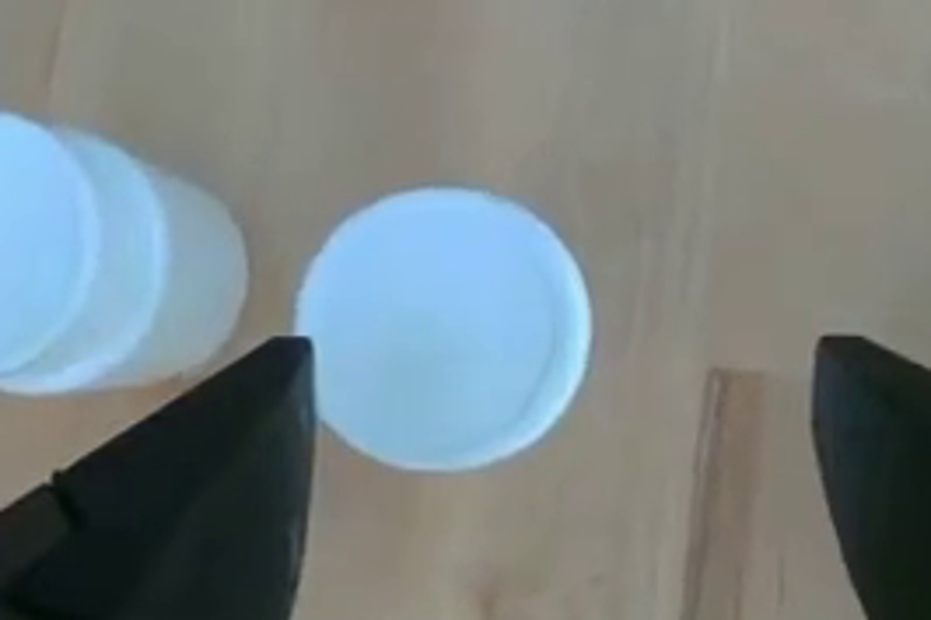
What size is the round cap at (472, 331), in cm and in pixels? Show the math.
Physical size ≈ 3.8 cm
Edge pixels: (299, 331), (589, 331)
Apparent size = 589 - 299 = 290 px
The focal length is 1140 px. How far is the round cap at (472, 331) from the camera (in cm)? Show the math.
Depth = focal length * physical size / apparent size = 1140 * 3.8 / 290 = 14.9 cm
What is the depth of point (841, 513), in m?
0.10
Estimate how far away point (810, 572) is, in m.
0.21
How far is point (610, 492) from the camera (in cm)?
21.0
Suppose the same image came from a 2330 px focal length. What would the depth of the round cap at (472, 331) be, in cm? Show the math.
Depth = focal length * physical size / apparent size = 2330 * 3.8 / 290 = 30.5 cm
